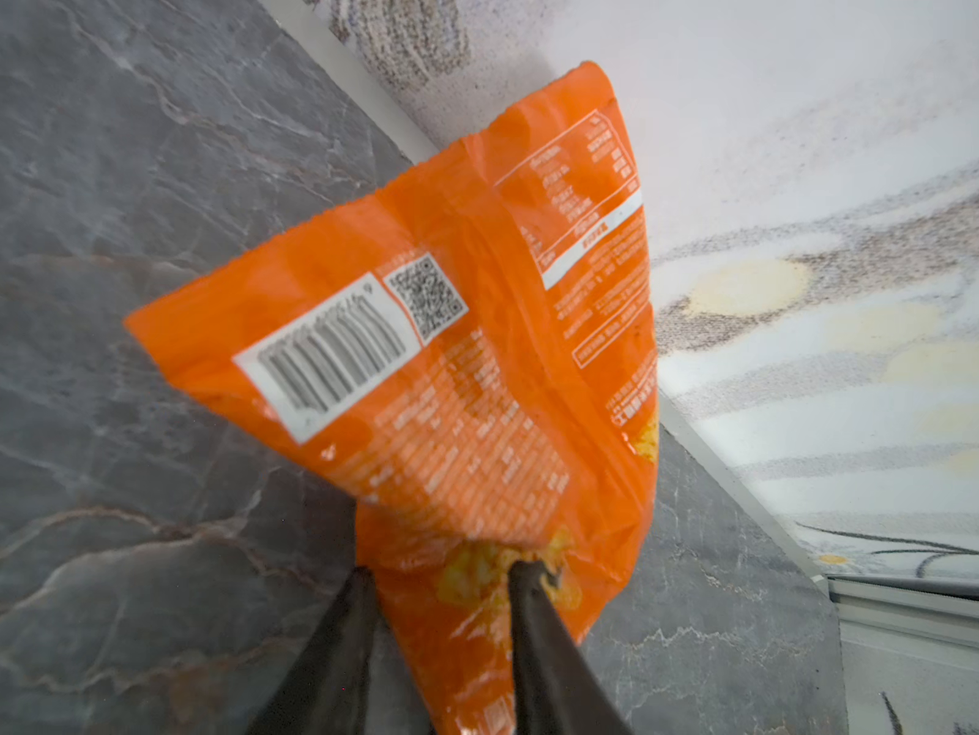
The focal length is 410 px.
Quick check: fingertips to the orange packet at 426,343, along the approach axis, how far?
11 mm forward.

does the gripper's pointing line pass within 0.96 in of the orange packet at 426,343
nope

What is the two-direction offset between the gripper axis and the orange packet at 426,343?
2 mm left / 54 mm up.

